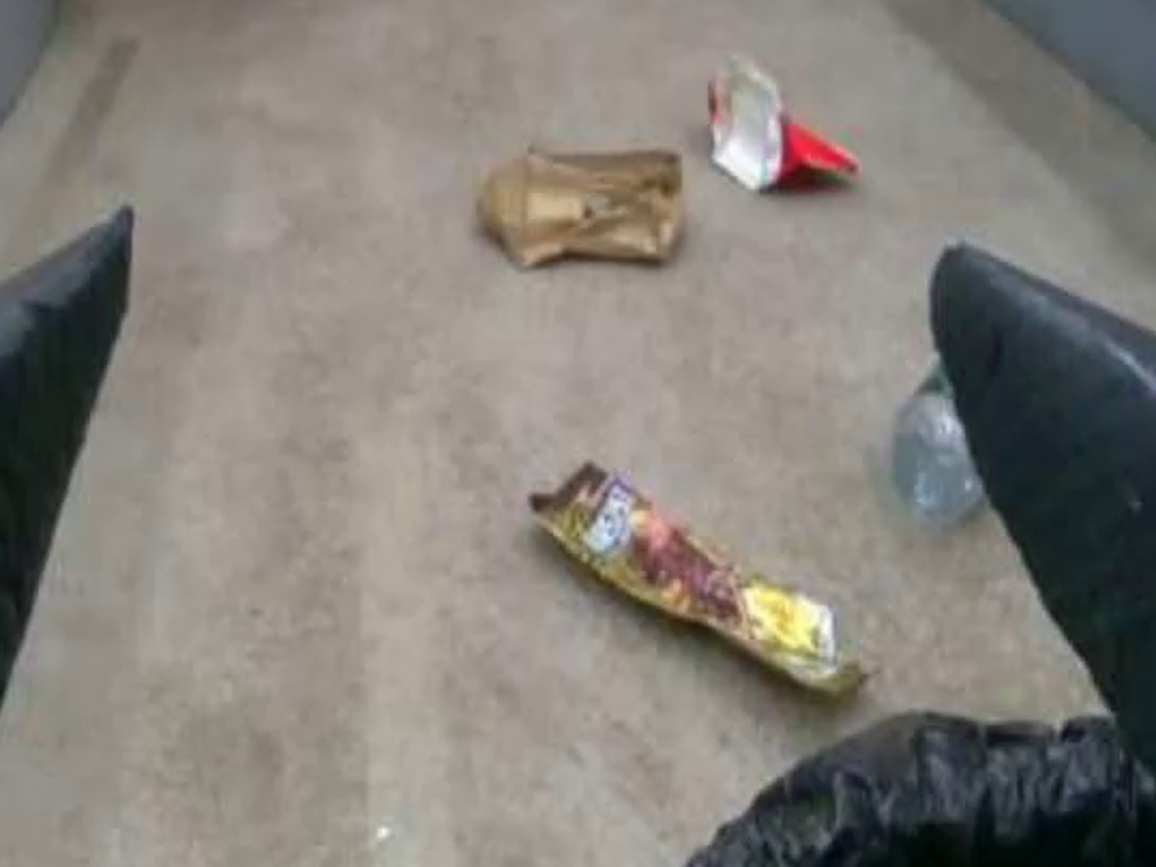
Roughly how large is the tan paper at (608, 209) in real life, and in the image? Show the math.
Real span ~ 17.5 cm
Edge pixels: (481, 209), (680, 209)
Span in the image = 680 - 481 = 199 px
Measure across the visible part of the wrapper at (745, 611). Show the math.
Real span ~ 20.3 cm
Edge pixels: (553, 494), (859, 681)
Span in the image = sqrt((859 - 553)**2 + (681 - 494)**2) = 359 px
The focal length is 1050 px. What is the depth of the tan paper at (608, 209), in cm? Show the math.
Depth = focal length * real span / span in the image = 1050 * 17.5 / 199 = 92.3 cm
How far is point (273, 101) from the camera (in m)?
1.21
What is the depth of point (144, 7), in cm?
147.4
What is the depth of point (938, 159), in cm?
101.3
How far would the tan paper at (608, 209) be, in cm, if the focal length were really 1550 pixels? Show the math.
Depth = focal length * real span / span in the image = 1550 * 17.5 / 199 = 136.3 cm
